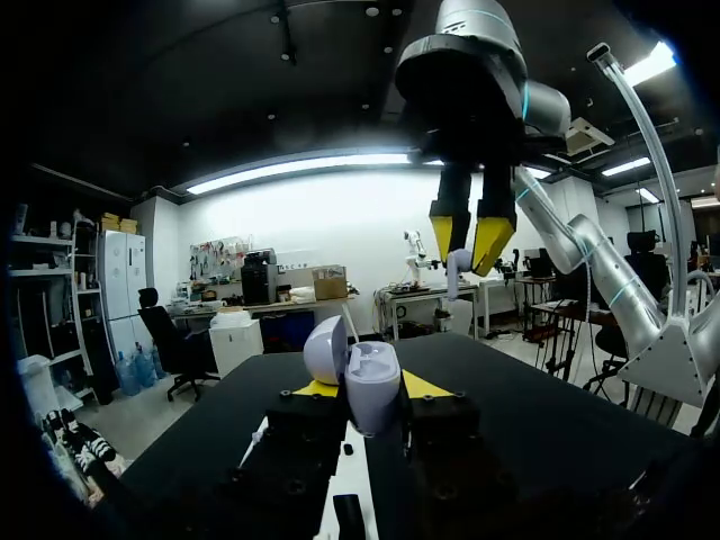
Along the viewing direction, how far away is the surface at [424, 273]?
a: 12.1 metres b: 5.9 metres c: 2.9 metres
c
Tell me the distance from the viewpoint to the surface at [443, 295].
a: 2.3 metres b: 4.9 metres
a
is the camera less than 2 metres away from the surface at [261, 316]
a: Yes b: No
b
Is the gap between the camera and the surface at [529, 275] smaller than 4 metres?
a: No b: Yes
b
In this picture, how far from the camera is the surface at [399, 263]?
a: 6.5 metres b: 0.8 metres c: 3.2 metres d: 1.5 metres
c
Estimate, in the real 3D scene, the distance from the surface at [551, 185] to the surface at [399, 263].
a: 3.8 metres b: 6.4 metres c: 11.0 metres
a
